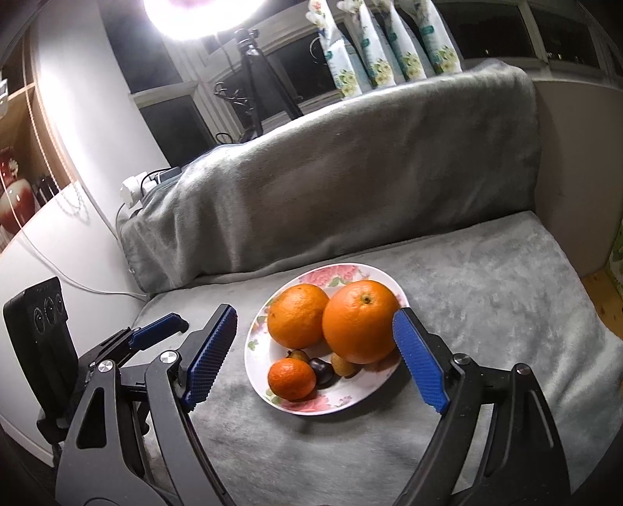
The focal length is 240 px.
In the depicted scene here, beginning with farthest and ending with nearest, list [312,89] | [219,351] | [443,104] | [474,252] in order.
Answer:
[312,89] → [474,252] → [443,104] → [219,351]

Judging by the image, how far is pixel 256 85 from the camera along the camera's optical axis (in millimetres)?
320

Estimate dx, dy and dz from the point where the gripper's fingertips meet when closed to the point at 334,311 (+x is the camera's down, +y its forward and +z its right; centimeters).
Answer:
(1.2, 4.3, 1.5)

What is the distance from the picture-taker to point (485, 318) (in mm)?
177

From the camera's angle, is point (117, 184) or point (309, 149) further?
point (117, 184)

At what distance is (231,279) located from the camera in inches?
16.96

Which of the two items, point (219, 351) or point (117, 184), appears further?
point (117, 184)

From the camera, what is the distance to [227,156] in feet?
0.99

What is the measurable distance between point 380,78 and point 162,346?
0.62 meters

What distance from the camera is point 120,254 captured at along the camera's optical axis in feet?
1.57

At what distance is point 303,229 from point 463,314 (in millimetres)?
235

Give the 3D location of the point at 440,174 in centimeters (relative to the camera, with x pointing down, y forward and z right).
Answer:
(-8.4, 24.8, 15.1)

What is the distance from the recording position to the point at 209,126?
3.091 ft

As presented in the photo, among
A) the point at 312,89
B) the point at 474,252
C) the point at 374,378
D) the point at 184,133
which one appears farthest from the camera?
the point at 312,89

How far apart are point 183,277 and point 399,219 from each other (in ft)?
1.38

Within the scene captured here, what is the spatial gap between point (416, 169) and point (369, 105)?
0.09 meters

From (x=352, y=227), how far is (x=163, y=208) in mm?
319

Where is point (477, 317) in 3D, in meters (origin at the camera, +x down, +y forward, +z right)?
(0.068, 0.182, 0.156)

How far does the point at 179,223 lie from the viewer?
36.2 cm

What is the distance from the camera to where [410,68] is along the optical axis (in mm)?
309

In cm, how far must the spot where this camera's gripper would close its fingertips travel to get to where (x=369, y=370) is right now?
10.0

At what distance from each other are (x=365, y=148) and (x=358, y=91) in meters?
0.18

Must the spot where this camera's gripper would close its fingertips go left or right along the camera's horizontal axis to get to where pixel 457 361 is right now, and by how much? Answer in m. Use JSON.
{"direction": "right", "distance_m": 0.050}

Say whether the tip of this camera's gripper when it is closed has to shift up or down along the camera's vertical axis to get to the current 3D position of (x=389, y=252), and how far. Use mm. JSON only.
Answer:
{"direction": "up", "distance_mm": 27}

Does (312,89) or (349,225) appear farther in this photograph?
(312,89)

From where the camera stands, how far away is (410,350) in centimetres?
8.9

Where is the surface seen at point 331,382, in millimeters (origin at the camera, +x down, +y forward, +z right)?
(127, 197, 18)
